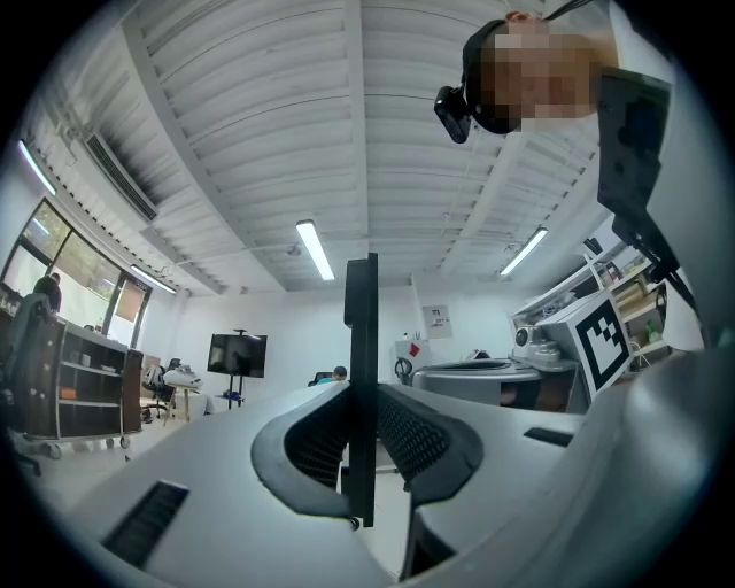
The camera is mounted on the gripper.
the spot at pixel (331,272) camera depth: 8.5 feet
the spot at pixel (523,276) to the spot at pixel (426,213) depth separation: 3.8 feet
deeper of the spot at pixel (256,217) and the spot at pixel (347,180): the spot at pixel (256,217)
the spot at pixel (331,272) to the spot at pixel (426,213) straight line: 5.3 feet
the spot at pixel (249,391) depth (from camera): 8.5 feet
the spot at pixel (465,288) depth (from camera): 10.6 feet
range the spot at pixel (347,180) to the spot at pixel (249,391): 12.4 feet
